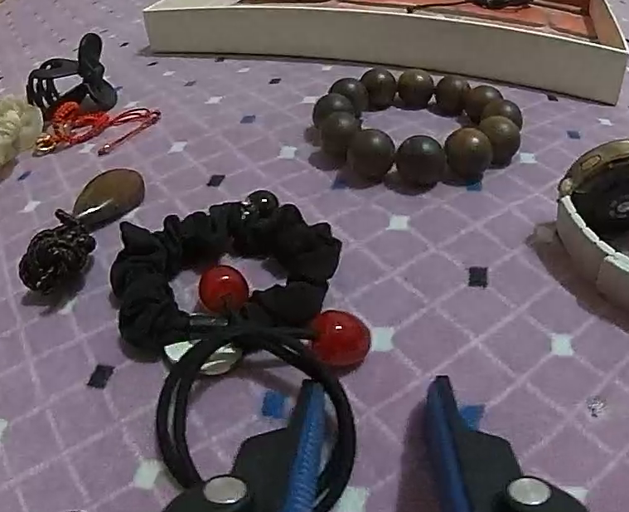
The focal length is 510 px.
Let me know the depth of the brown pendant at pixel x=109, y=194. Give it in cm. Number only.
19.3
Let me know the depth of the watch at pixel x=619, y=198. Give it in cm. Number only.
15.3
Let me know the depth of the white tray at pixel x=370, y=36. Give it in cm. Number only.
29.1
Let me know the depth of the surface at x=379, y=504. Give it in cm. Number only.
10.6
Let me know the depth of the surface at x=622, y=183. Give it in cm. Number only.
14.9
